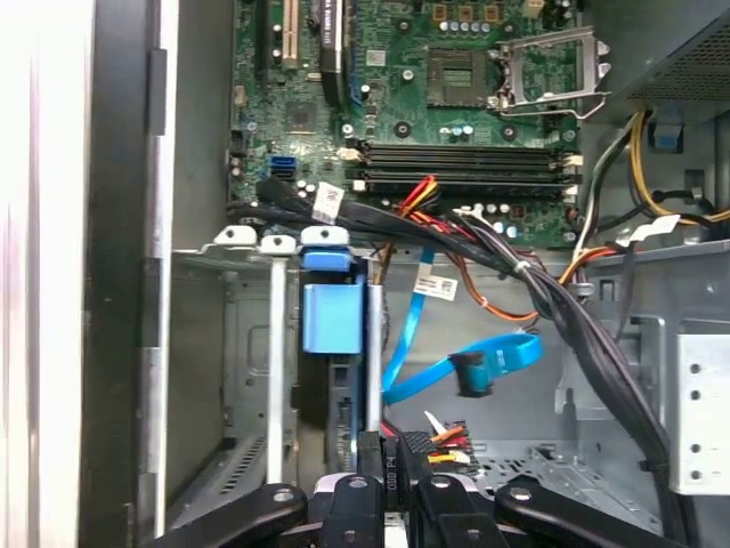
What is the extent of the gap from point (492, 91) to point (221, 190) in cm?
20.1

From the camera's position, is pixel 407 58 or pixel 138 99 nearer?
pixel 138 99

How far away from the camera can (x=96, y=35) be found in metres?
0.158

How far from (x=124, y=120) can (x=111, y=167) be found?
0.017m

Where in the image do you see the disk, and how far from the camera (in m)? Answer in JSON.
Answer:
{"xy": [333, 320], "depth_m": 0.174}

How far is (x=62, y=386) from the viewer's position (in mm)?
330

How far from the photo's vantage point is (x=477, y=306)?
33.3 centimetres

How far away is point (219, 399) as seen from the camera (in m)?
0.305

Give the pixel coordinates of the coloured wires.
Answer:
(446,433)

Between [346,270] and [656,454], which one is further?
[656,454]

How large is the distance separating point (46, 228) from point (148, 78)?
237 millimetres

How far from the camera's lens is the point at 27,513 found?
0.327 m

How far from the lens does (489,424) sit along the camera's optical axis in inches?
13.00

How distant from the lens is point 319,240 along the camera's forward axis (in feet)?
0.567

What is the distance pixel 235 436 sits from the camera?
0.325 meters

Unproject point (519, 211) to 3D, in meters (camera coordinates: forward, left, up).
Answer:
(0.313, -0.109, 0.046)

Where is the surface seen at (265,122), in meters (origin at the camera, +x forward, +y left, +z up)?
(0.318, 0.068, 0.110)

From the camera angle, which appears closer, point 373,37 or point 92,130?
point 92,130
